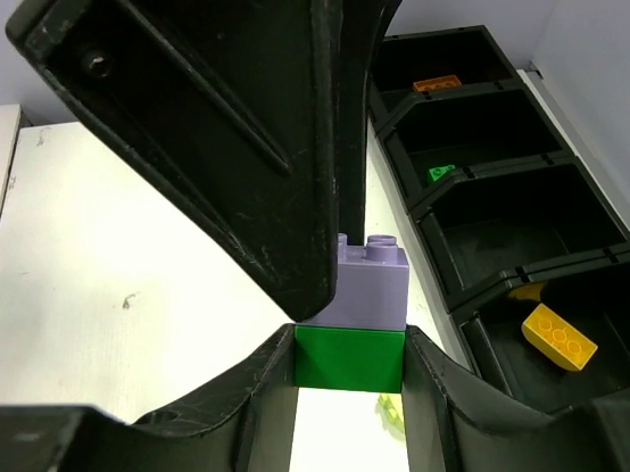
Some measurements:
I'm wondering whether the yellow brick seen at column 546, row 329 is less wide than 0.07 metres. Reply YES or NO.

YES

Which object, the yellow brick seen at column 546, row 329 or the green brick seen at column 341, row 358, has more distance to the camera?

the yellow brick

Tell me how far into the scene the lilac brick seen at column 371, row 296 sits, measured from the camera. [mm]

125 millimetres

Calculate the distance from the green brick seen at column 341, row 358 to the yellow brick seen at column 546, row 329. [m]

0.35 metres

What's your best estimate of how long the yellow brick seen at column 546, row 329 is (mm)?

63 millimetres

